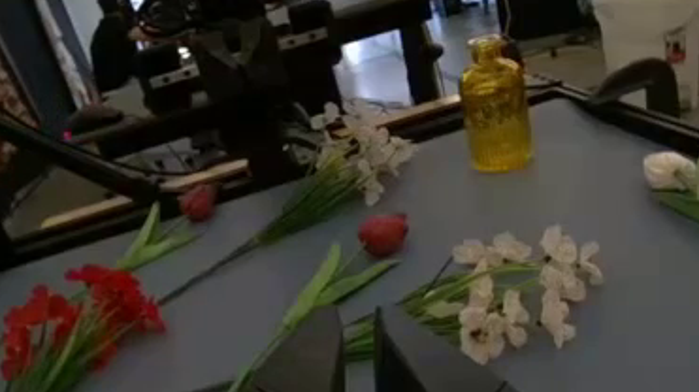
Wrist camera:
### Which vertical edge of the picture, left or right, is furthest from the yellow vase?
left

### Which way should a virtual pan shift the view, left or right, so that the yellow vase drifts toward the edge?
left

